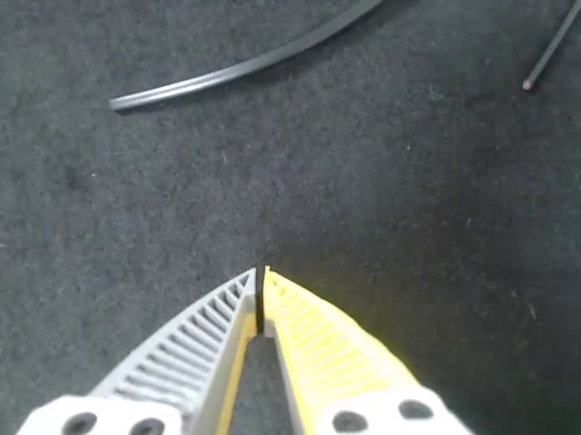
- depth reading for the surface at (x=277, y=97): 0.140 m.
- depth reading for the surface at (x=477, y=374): 0.128 m.
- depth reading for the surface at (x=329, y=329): 0.098 m.
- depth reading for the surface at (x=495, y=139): 0.134 m.
